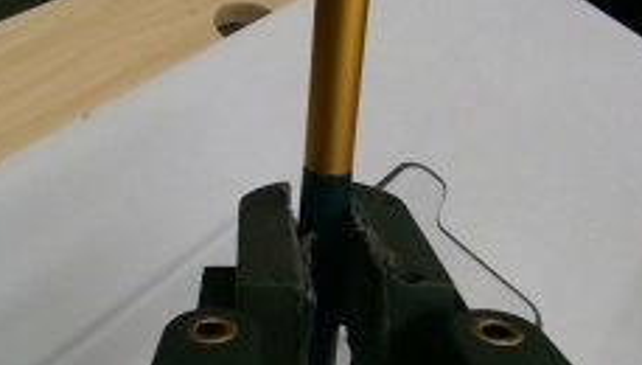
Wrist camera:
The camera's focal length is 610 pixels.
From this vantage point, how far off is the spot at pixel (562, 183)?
36.8 centimetres
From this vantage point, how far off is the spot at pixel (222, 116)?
31.6 centimetres
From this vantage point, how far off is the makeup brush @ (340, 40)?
8.9 centimetres
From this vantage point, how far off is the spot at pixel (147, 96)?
30.8 centimetres
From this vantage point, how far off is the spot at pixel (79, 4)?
36.5 centimetres
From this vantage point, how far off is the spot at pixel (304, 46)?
37.2 centimetres
